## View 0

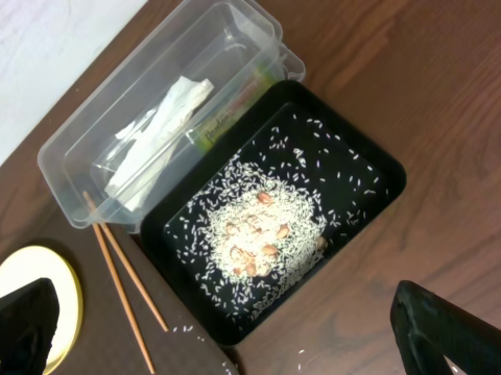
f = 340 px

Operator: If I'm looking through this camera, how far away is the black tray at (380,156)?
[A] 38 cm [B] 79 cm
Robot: [A]
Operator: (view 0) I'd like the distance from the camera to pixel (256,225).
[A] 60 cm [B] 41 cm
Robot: [B]
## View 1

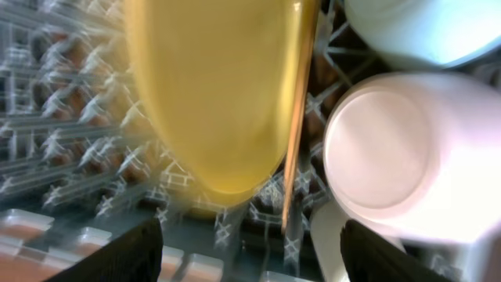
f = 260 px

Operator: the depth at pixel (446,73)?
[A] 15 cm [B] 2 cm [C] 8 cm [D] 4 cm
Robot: [A]
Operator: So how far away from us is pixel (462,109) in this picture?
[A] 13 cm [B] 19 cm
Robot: [A]
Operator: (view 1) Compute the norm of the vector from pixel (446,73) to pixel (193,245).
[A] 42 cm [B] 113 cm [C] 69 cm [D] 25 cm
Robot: [D]
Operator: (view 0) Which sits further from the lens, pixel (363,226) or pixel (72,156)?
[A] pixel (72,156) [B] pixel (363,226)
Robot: [A]
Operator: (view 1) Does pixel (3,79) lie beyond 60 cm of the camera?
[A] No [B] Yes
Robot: [A]
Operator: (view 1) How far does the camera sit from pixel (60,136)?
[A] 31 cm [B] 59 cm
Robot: [A]
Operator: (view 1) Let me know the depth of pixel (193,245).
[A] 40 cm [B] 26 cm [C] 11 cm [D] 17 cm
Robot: [B]
